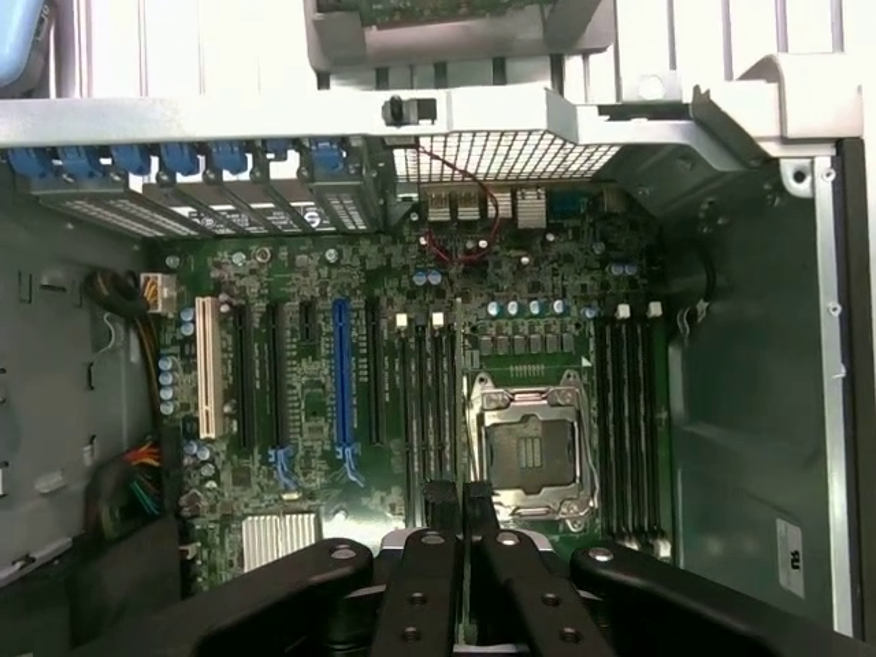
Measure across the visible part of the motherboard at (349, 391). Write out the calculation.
True span ≈ 31.8 cm
Edges: (161, 408), (665, 365)
Apparent span = √((665 − 161)² + (408 − 365)²) = 506 px
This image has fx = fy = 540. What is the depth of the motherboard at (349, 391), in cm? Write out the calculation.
Distance = focal length × true span / apparent span = 540 × 31.8 / 506 = 33.9 cm
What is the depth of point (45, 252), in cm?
25.0
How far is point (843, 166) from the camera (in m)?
0.199
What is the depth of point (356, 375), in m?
0.342
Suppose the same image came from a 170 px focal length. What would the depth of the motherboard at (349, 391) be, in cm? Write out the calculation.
Distance = focal length × true span / apparent span = 170 × 31.8 / 506 = 10.7 cm
